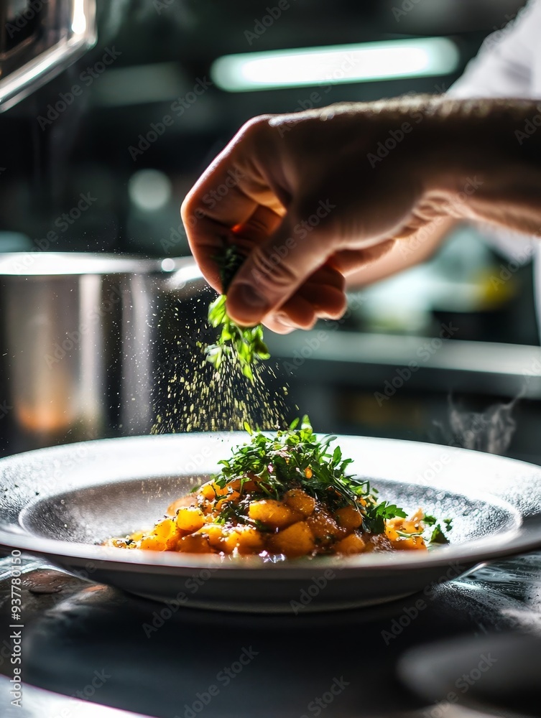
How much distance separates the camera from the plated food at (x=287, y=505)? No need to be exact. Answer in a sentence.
It's roughly 574 mm from the lens.

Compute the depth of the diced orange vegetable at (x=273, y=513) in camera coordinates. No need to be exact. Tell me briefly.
Maybe 566 mm.

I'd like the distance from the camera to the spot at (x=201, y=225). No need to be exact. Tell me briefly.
Close to 614 mm.

